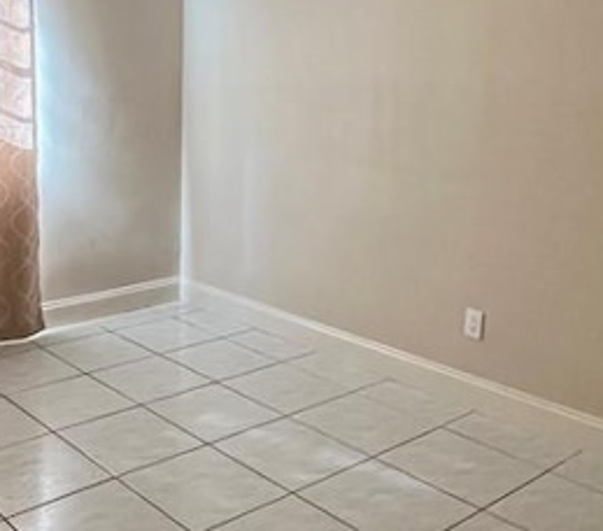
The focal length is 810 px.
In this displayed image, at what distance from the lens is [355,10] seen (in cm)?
374

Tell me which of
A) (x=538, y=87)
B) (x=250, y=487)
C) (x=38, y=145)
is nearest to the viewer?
(x=250, y=487)

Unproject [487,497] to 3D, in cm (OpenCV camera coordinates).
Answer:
(58, 75, 282)

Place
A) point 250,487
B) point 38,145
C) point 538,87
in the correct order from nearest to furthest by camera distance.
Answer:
1. point 250,487
2. point 538,87
3. point 38,145

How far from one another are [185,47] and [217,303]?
4.79ft

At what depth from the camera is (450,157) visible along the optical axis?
351 cm

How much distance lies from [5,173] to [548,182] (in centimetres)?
234

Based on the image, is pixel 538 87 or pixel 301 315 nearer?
pixel 538 87

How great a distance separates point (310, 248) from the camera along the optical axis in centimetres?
410

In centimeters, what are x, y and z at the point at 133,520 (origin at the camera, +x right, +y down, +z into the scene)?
(-52, 78, 245)

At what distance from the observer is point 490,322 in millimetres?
3465

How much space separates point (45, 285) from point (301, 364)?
4.55ft

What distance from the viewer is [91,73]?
13.5ft

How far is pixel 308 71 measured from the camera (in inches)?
156

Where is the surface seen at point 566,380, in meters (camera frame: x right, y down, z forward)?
(0.94, 0.42, 3.27)

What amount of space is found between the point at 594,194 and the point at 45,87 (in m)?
2.51

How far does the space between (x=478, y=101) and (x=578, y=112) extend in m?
0.40

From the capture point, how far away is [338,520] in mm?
2579

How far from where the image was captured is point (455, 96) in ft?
11.3

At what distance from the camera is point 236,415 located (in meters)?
3.29

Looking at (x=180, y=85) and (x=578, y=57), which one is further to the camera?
(x=180, y=85)

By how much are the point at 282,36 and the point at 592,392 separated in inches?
83.3

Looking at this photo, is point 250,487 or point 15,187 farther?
point 15,187
